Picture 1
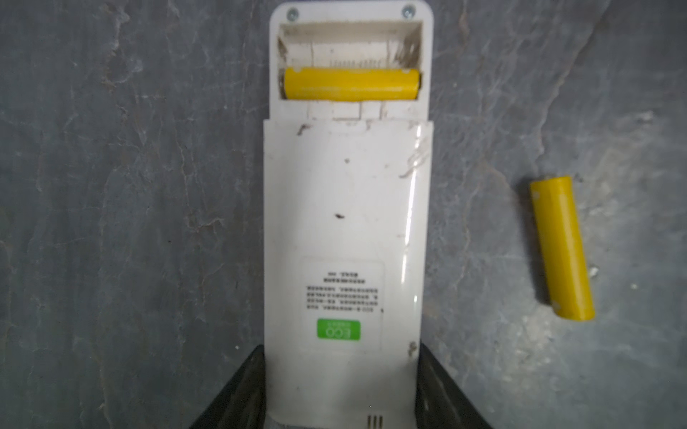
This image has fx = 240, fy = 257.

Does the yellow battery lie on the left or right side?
Right
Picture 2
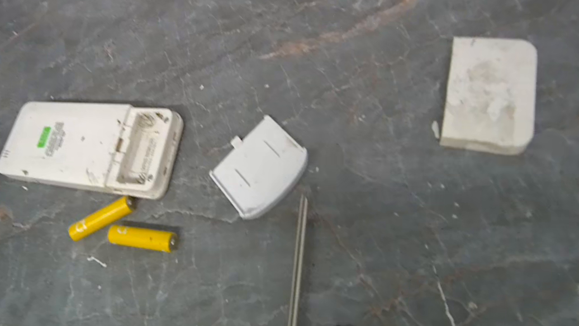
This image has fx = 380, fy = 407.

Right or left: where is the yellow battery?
Left
